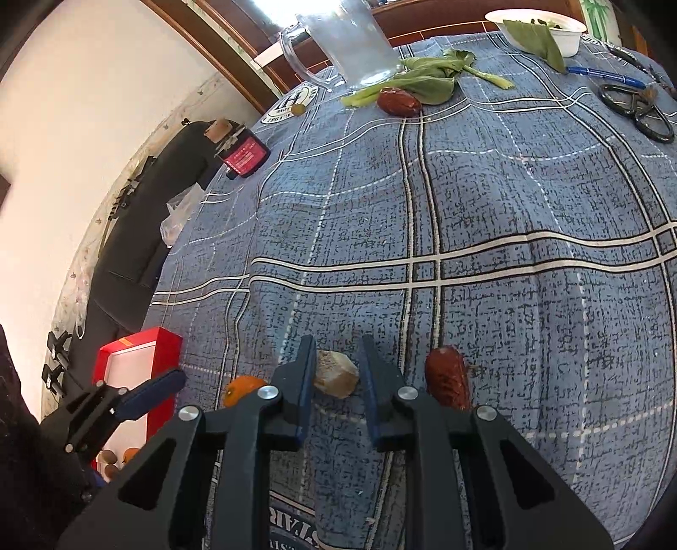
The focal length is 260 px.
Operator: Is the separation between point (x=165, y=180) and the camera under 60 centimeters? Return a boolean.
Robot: False
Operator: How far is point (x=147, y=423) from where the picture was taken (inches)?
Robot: Approx. 6.3 inches
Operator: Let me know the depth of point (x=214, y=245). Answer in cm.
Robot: Approx. 27.8 centimeters
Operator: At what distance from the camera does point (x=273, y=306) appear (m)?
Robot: Approx. 0.154 meters
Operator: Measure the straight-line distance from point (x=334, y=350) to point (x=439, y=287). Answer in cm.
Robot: Approx. 6.5 centimeters
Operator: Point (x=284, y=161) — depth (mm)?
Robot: Approx. 272 millimeters
